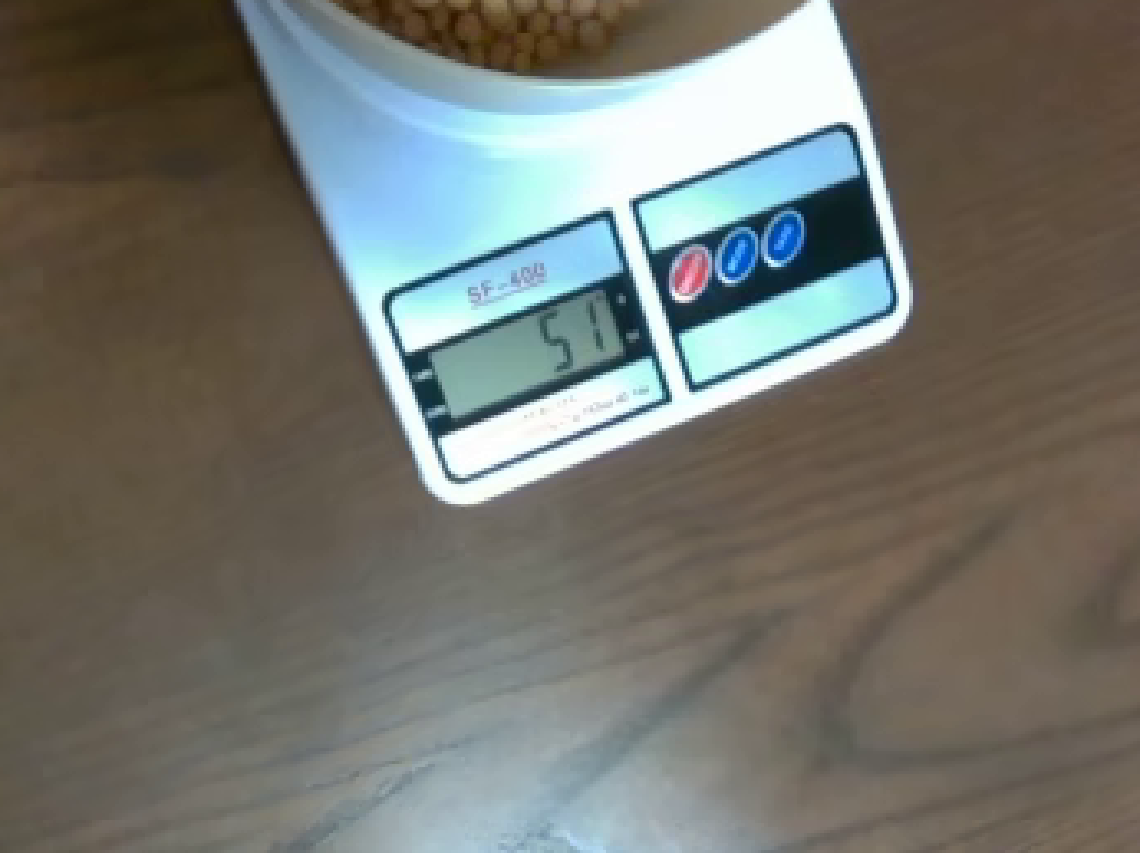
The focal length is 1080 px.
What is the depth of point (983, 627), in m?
0.333
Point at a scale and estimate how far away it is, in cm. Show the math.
Position in the image: (621, 255)
Opposite edges: (334, 249), (845, 52)
Size in the image = sqrt((845 - 334)^2 + (249 - 52)^2) = 548 px
Real size: about 15.0 cm
Depth = focal length * real size / size in the image = 1080 * 15.0 / 548 = 29.6 cm
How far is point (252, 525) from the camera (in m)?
0.305
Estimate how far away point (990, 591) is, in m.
0.332
